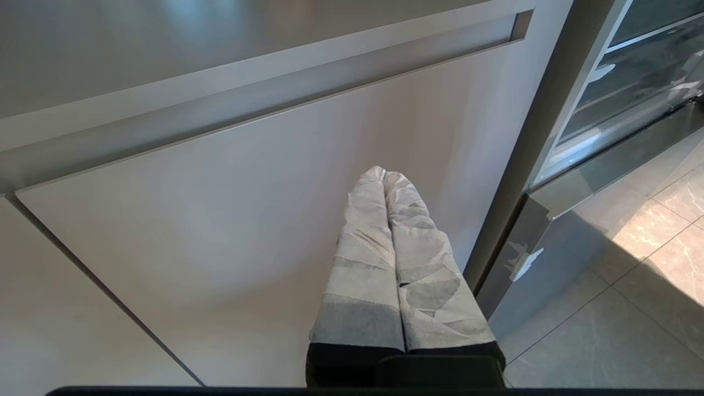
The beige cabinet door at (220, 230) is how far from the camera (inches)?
~13.5 inches
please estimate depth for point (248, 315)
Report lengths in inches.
~18.2 inches
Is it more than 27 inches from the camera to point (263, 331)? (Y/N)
N
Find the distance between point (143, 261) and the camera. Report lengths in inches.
~12.5 inches
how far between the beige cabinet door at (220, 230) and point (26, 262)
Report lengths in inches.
~5.5 inches
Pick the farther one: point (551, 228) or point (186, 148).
point (551, 228)
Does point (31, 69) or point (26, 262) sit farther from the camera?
point (26, 262)
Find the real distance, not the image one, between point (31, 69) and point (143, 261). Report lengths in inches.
~6.5 inches
